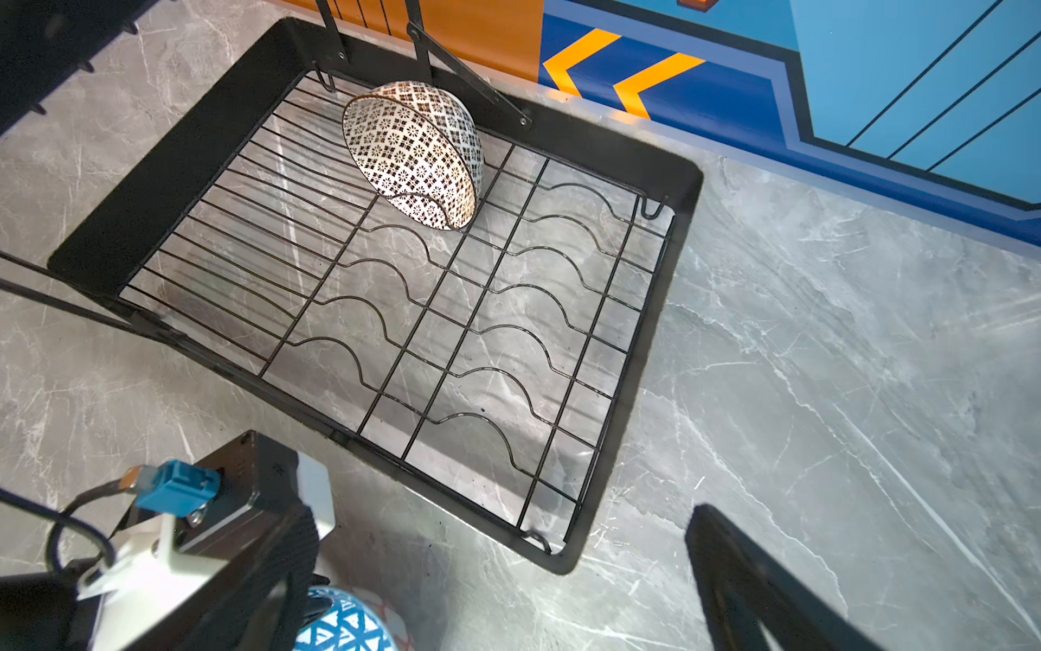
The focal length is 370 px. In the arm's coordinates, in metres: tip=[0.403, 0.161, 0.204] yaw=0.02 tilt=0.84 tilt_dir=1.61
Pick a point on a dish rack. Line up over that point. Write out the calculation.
Dish rack: at (453, 349)
Where the gripper would land: (509, 488)
Gap right in the image ~ -0.045 m
Gap up in the image ~ 0.099 m
Image right, in the arm's axes = (cos(yaw), sin(yaw)) = (cos(0.02), sin(0.02)) = (1.000, 0.020)
Image up, in the arm's axes = (-sin(yaw), cos(yaw)) = (-0.020, 1.000)
Move = gap right * image right + gap up * image up = -0.045 * (1.000, 0.020) + 0.099 * (-0.020, 1.000) = (-0.047, 0.098) m
Target = tip + move = (0.403, 0.161) + (-0.047, 0.098) = (0.356, 0.259) m
Distance to move = sqrt((-0.047)**2 + 0.098**2) = 0.109 m
Lined up before the move (within 0.02 m)? 0.109 >= 0.02, so no
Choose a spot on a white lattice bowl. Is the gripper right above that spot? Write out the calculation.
White lattice bowl: at (410, 132)
Where the gripper would land: (509, 488)
Gap right in the image ~ -0.083 m
Gap up in the image ~ 0.265 m
Image right, in the arm's axes = (cos(yaw), sin(yaw)) = (cos(0.02), sin(0.02)) = (1.000, 0.020)
Image up, in the arm's axes = (-sin(yaw), cos(yaw)) = (-0.020, 1.000)
Move = gap right * image right + gap up * image up = -0.083 * (1.000, 0.020) + 0.265 * (-0.020, 1.000) = (-0.088, 0.263) m
Target = tip + move = (0.403, 0.161) + (-0.088, 0.263) = (0.315, 0.424) m
Distance to move = sqrt((-0.088)**2 + 0.263**2) = 0.277 m
Lined up (within 0.02 m)? 0.277 >= 0.02, so no
